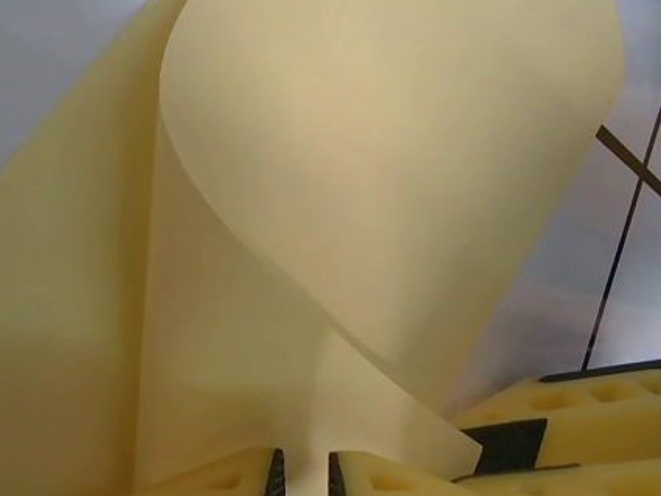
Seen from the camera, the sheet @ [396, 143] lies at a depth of 0.11 metres.
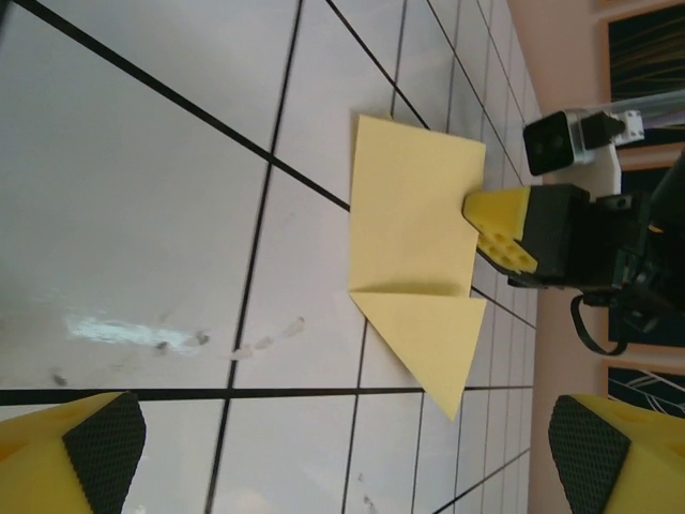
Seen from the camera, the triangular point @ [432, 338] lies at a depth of 0.27 metres.
